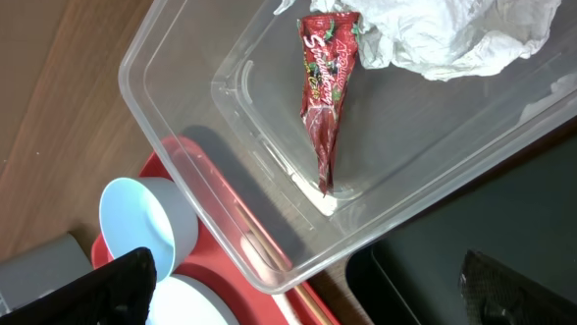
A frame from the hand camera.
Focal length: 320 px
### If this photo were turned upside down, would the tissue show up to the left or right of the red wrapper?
left

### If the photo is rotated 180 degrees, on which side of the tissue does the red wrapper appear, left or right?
right

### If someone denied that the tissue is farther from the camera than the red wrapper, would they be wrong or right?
right

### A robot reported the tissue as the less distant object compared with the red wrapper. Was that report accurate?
yes

